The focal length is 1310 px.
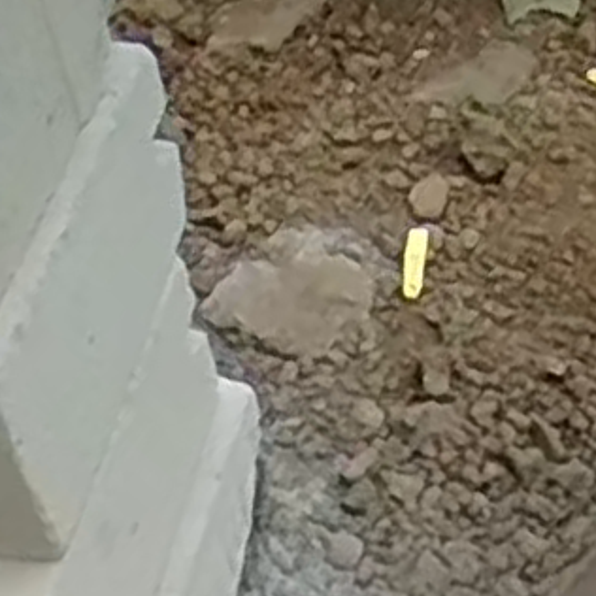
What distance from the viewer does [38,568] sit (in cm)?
50.4

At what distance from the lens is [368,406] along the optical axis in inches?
31.85

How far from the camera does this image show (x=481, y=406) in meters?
0.81

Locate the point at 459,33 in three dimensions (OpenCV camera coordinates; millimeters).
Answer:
(135, -222, 1087)

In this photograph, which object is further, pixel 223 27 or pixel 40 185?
pixel 223 27

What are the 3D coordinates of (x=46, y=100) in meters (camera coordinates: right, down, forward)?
(-0.093, -0.073, 0.483)

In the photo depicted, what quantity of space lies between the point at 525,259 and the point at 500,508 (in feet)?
0.61

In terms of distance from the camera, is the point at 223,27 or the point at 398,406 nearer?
the point at 398,406

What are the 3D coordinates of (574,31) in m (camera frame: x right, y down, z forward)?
(0.226, -0.218, 1.059)

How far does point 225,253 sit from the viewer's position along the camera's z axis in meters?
0.91

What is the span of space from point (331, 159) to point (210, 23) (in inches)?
8.42

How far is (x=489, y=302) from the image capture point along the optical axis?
2.824 feet

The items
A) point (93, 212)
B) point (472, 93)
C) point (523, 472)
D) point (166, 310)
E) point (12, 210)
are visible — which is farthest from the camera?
point (472, 93)

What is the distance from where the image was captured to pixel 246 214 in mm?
943

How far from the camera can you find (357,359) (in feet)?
2.72

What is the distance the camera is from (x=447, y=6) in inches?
44.17

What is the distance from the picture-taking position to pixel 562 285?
86.4 centimetres

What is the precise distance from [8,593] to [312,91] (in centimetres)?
63.1

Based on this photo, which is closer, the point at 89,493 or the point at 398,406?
the point at 89,493

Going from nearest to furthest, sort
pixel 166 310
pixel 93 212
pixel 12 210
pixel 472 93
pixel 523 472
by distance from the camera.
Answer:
pixel 12 210
pixel 93 212
pixel 166 310
pixel 523 472
pixel 472 93

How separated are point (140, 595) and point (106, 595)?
37 mm

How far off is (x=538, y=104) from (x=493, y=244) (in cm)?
15.8

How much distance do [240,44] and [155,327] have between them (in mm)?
541
